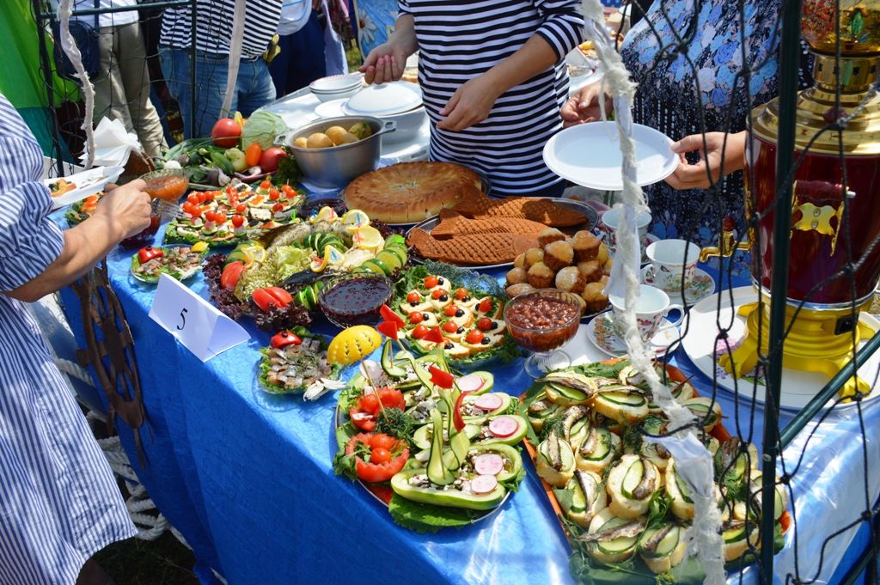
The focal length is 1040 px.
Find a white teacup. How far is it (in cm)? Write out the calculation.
Location: (645, 312)
Edge pixels: (613, 315), (683, 307)
Size in the image = √((683 - 613)² + (315 - 307)²) = 70 px
Real size ≈ 10.5 cm
Distance from the camera = focal length · real size / size in the image = 1040 · 10.5 / 70 = 156.0 cm
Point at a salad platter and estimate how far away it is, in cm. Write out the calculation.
Location: (637, 473)
Edge pixels: (528, 389), (750, 560)
Size in the image = √((750 - 528)² + (560 - 389)²) = 280 px
Real size ≈ 36.8 cm
Distance from the camera = focal length · real size / size in the image = 1040 · 36.8 / 280 = 136.7 cm
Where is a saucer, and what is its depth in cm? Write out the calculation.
Location: (620, 345)
Edge pixels: (587, 333), (679, 339)
Size in the image = √((679 - 587)² + (339 - 333)²) = 92 px
Real size ≈ 14.4 cm
Distance from the camera = focal length · real size / size in the image = 1040 · 14.4 / 92 = 162.8 cm
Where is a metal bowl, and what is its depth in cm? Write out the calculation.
Location: (338, 156)
Edge pixels: (296, 161), (396, 126)
Size in the image = √((396 - 296)² + (161 - 126)²) = 106 px
Real size ≈ 22.7 cm
Distance from the camera = focal length · real size / size in the image = 1040 · 22.7 / 106 = 222.7 cm
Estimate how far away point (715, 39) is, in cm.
180.5
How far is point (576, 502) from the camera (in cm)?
136.2
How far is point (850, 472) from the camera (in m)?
1.424
